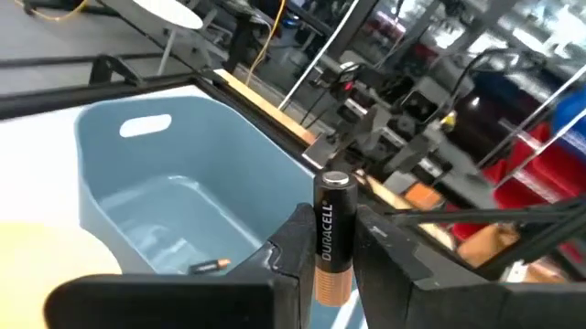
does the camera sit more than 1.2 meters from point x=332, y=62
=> no
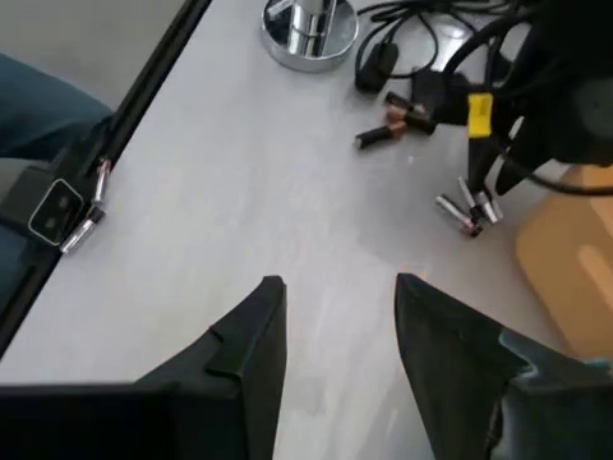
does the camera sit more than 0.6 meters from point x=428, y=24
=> no
